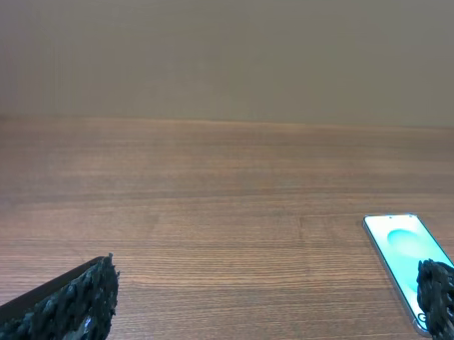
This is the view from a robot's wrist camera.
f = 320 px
1. how much further forward from the gripper tips to the phone
Use mm. Roughly is fine.
210 millimeters
2. Left or right: where is the phone relative to the jaws?
right
